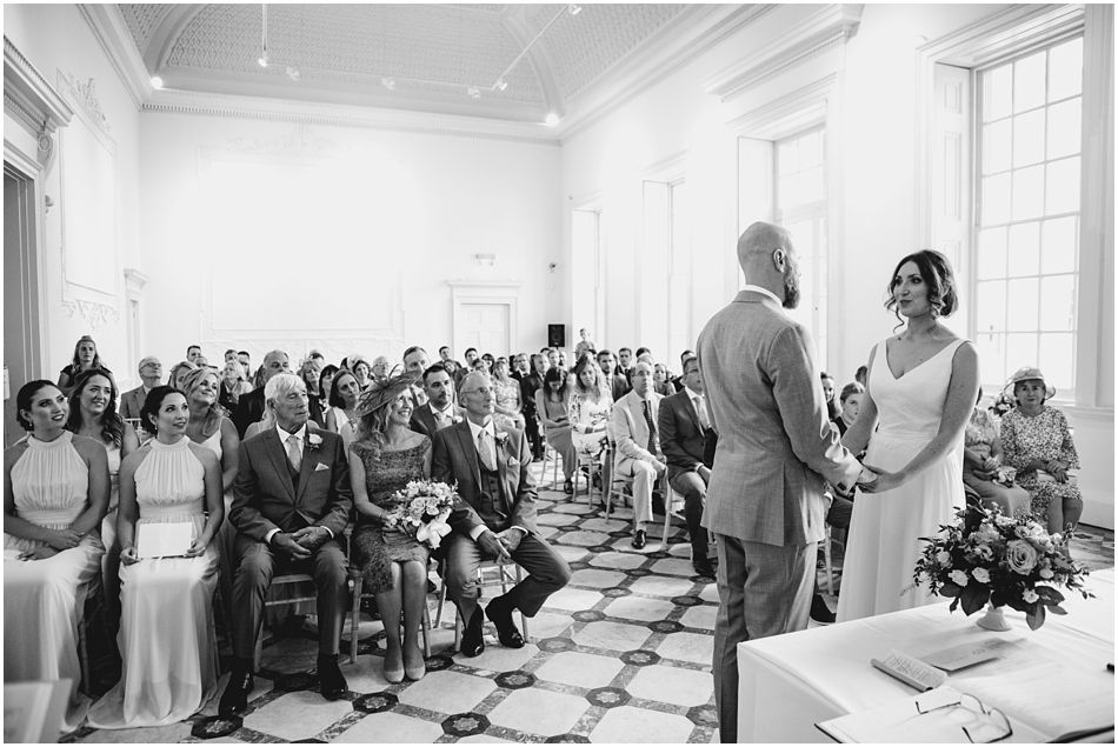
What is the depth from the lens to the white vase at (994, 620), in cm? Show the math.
Edge pixels: (978, 625), (1011, 625)
Real size parallel to the image plane ≈ 9.4 cm
Size in the image = 1011 − 978 = 33 px
Focal length ≈ 780 px
Depth = focal length × real size / size in the image = 780 × 9.4 / 33 = 222.2 cm
